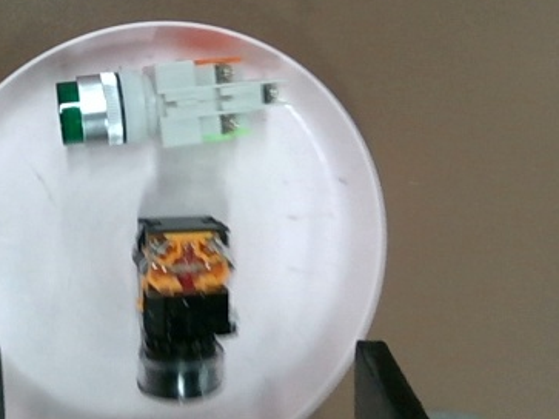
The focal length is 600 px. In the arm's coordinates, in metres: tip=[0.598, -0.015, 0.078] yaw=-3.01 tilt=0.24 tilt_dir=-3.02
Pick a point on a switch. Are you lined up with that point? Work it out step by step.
Switch: pixel (182, 298)
Where the gripper would land: (154, 283)
Gap right in the image ≈ 0.009 m
Gap up in the image ≈ -0.005 m
Image right, in the arm's axes = (cos(yaw), sin(yaw)) = (cos(-3.01), sin(-3.01)) = (-0.991, -0.131)
Image up, in the arm's axes = (-sin(yaw), cos(yaw)) = (0.131, -0.991)
Move = gap right × image right + gap up × image up = 0.009 × (-0.991, -0.131) + (-0.005) × (0.131, -0.991) = (-0.010, 0.004) m
Target = tip + move = (0.598, -0.015) + (-0.010, 0.004) = (0.588, -0.011) m
Length of the move = √((-0.010)² + 0.004²) = 0.011 m
Lined up (within 0.02 m)? 0.011 < 0.02, so yes
